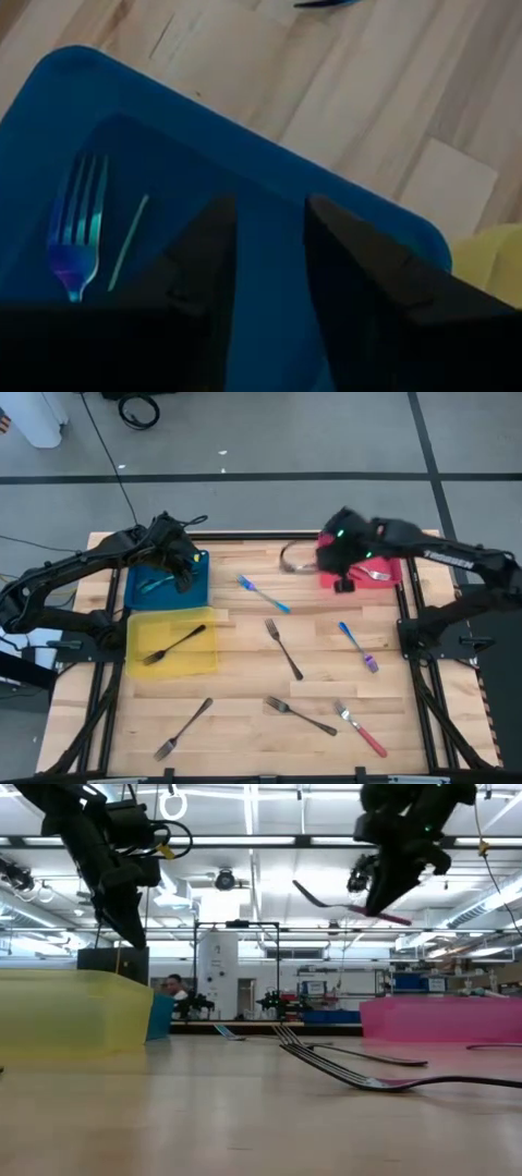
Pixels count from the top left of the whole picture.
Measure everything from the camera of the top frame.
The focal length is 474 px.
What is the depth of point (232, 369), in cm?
23.4
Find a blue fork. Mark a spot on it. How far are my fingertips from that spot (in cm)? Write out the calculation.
Where the fingertips would meet: pixel (281, 221), depth ≈ 11.0 cm
Blue fork: pixel (75, 229), depth ≈ 23.1 cm
Ahead = object depth − fingertip depth = 23.1 − 11.0 = 12.1 cm
Right of the fingertips ≈ -9.0 cm
Down from the fingertips ≈ 2.6 cm
Distance = √(ahead² + right² + down²) = √(12.1² + (-9.0)² + 2.6²) = 15.3 cm
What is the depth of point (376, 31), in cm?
27.0
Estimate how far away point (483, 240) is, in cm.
24.2
